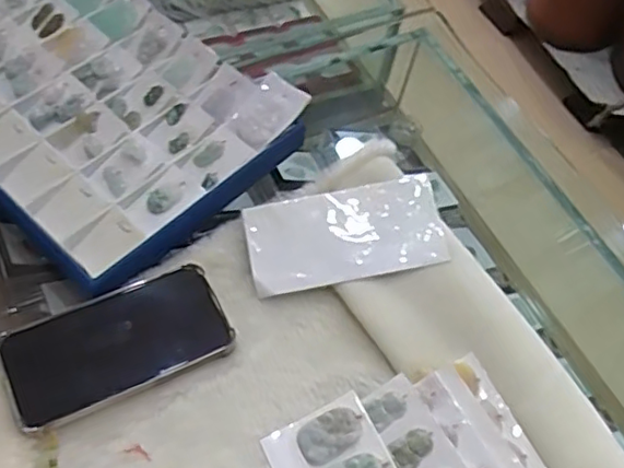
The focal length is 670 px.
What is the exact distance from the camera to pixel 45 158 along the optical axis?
568mm

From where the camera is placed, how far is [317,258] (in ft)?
1.781

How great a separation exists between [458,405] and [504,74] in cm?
176.6

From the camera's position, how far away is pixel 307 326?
20.80 inches

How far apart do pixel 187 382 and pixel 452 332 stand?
20.7 cm

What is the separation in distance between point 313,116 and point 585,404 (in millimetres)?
453

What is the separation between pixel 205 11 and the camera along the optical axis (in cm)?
87.6

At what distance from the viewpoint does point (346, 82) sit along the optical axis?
81.9cm

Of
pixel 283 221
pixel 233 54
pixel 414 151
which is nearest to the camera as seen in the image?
pixel 283 221

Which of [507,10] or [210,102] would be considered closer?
[210,102]

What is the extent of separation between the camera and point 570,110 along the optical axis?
1999mm

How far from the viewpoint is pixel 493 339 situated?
51.7cm

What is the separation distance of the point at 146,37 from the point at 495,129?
382 mm

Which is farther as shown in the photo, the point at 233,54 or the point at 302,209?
the point at 233,54

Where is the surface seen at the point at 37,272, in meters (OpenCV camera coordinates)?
(-0.247, 0.035, 0.589)

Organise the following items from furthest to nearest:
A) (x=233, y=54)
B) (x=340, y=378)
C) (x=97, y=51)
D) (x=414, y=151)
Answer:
(x=414, y=151) → (x=233, y=54) → (x=97, y=51) → (x=340, y=378)

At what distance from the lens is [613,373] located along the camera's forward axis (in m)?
0.711

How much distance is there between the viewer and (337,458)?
1.528 feet

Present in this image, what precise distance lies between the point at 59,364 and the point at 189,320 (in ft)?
0.323

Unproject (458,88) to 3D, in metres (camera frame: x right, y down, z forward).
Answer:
(0.158, -0.158, 0.730)

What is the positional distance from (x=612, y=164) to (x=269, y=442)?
5.699 ft

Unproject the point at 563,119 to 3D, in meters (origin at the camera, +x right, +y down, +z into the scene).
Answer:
(0.729, -0.332, 1.978)
